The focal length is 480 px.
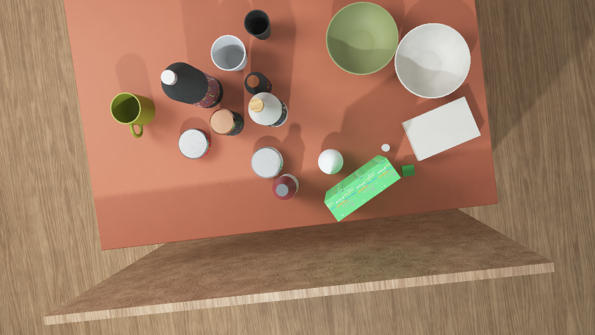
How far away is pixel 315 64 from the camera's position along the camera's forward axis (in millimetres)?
1285

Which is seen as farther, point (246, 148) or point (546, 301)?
point (546, 301)

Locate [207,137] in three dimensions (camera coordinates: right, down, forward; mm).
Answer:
(-244, -80, 1290)

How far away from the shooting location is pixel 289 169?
4.288 ft

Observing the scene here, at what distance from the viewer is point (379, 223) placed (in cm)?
170.0

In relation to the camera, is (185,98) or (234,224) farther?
(234,224)

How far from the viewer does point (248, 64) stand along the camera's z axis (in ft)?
4.26

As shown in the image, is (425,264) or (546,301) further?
(546,301)

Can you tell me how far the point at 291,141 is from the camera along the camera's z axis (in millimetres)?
1302

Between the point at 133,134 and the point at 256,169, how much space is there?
13.19 inches

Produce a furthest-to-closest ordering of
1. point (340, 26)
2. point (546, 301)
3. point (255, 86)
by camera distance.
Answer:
point (546, 301), point (340, 26), point (255, 86)

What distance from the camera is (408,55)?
1.25 m

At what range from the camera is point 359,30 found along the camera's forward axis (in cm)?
126.7

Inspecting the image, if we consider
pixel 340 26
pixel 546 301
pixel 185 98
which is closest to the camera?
pixel 185 98

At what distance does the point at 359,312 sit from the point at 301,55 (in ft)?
4.00

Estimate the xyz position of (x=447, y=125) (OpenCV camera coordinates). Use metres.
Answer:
(0.387, -0.109, 1.231)

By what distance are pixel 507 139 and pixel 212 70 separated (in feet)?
4.20

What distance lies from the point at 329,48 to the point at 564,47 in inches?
47.91

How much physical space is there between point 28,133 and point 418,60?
175.2 cm

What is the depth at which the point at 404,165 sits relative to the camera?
126.0 centimetres

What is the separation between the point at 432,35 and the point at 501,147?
91.6 centimetres

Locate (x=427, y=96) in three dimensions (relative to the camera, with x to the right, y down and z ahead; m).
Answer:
(0.328, -0.178, 1.203)

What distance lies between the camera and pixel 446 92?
121.0 centimetres
